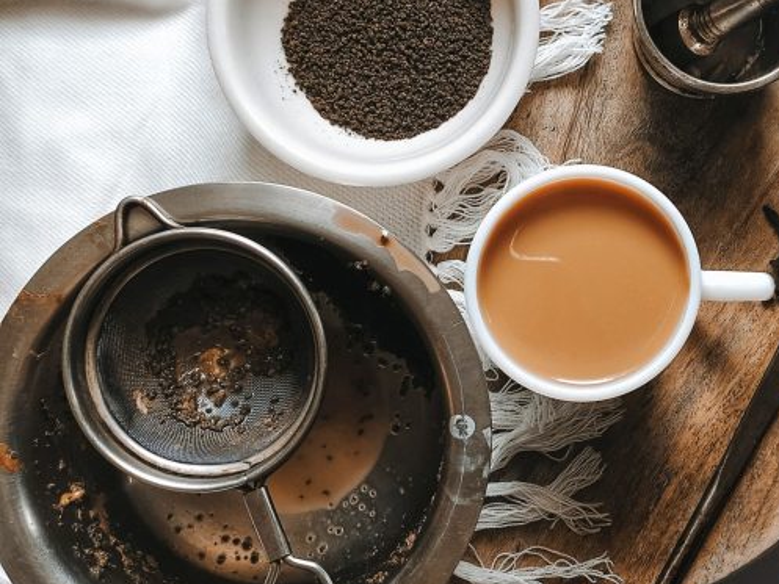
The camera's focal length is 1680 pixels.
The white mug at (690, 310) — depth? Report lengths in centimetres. Maybe 56.6 centimetres.
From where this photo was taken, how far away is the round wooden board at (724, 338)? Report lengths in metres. 0.599 metres from the camera.
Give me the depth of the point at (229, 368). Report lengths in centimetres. 58.7 centimetres, roughly.
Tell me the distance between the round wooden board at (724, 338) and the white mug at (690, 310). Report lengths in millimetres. About 38 millimetres apart.
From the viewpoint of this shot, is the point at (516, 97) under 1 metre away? Yes
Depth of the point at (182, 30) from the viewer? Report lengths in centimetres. 61.4 centimetres from the camera.
